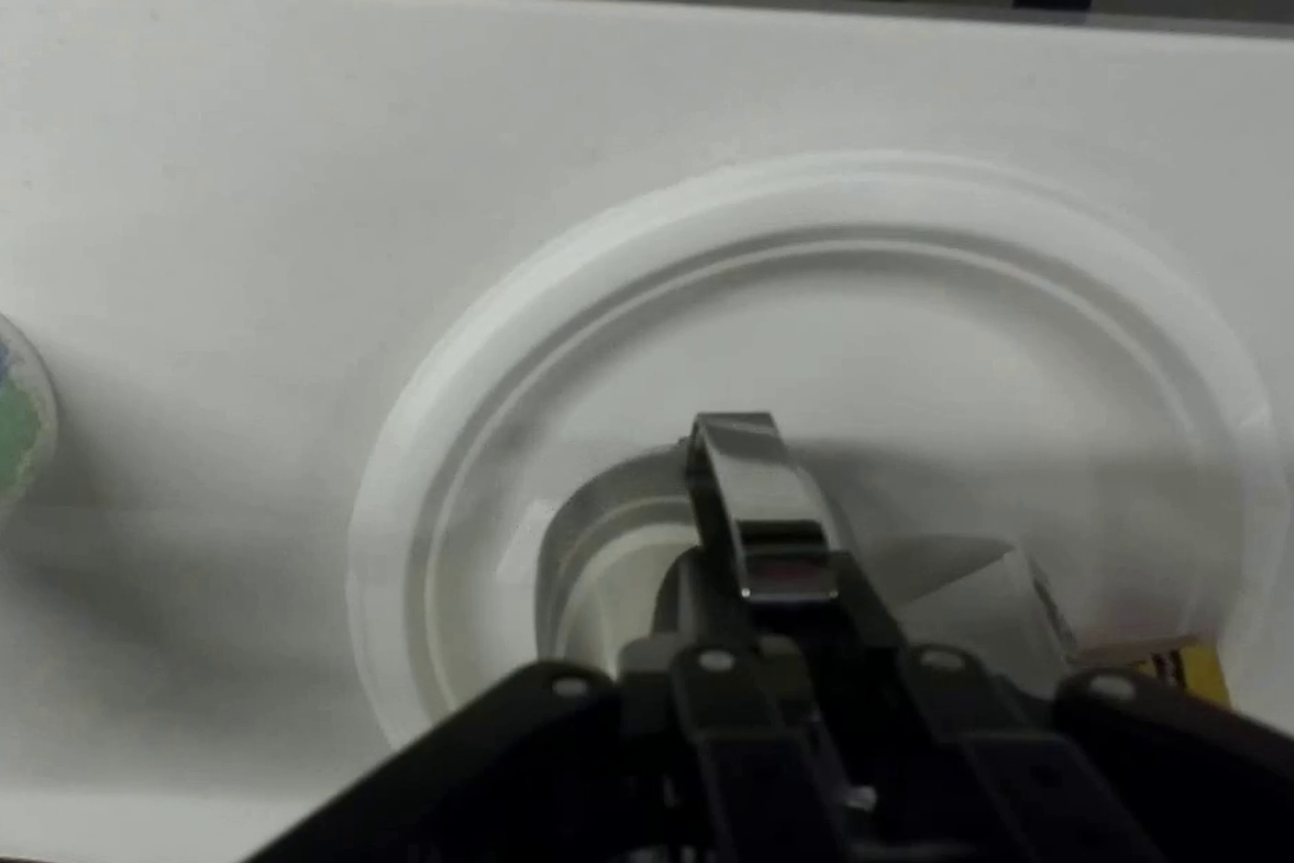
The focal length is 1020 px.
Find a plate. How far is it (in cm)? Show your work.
Pixel: (1003, 379)
Endpoints: (365, 470), (1262, 392)
Span in pixels = sqrt((1262 - 365)^2 + (470 - 392)^2) = 900 px
Real span: about 21.3 cm
Distance = focal length * real span / span in pixels = 1020 * 21.3 / 900 = 24.1 cm
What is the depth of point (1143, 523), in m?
0.259
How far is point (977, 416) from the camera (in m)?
0.248
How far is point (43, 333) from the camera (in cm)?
24.0
